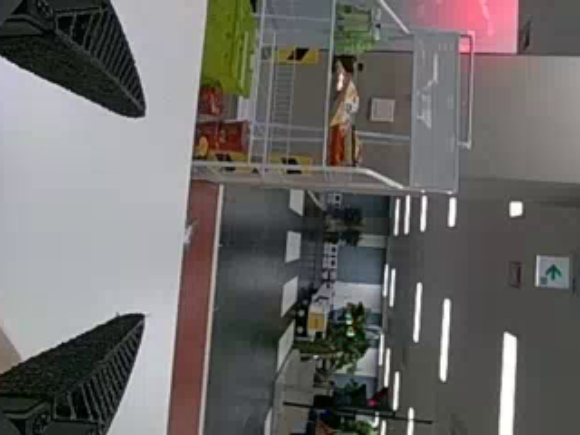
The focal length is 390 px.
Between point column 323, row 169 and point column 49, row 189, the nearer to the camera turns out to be point column 49, row 189.
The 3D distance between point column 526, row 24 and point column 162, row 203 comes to 478 cm.
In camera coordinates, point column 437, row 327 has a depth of 673 cm.
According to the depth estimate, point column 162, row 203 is 47 cm from the camera.
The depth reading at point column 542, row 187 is 212 cm.
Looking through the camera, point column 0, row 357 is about 26 cm away.
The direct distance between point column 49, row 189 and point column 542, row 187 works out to 243 cm.
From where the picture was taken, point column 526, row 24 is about 395 cm away.
